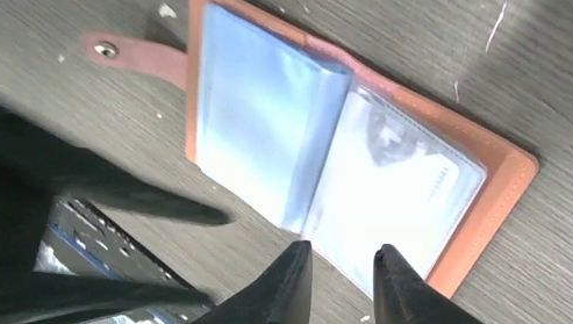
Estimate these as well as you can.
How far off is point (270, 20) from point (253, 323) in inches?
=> approx. 5.8 inches
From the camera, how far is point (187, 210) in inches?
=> approx. 7.8 inches
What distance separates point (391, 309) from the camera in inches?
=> approx. 3.5 inches
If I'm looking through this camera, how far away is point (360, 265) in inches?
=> approx. 9.1 inches
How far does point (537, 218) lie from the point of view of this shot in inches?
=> approx. 7.0 inches
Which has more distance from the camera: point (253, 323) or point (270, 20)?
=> point (270, 20)
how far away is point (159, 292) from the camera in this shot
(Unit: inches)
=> approx. 7.5 inches
